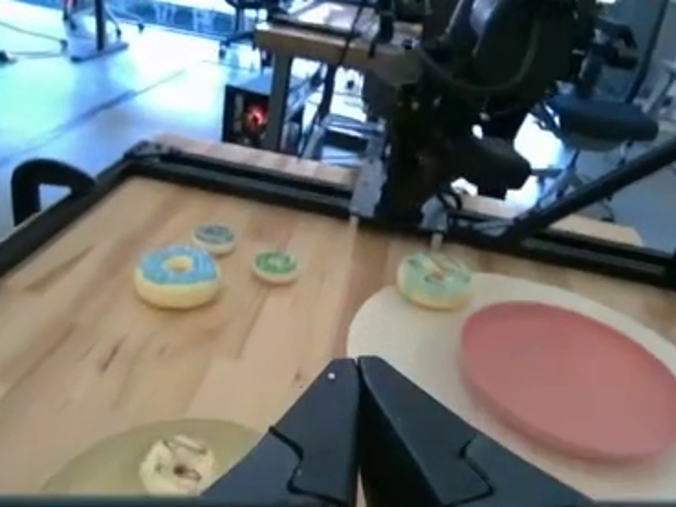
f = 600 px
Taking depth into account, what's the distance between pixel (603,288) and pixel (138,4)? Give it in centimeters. I'd say 510.9 centimeters.
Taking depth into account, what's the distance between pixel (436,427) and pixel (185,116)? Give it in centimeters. I'd say 384.1 centimeters.
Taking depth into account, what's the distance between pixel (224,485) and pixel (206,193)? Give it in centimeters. I'd say 75.3 centimeters.
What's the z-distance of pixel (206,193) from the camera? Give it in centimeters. Depth: 78.8 centimeters.
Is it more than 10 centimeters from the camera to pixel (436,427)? no
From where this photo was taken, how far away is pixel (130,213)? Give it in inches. Pixel (130,213) sits about 27.7 inches away.
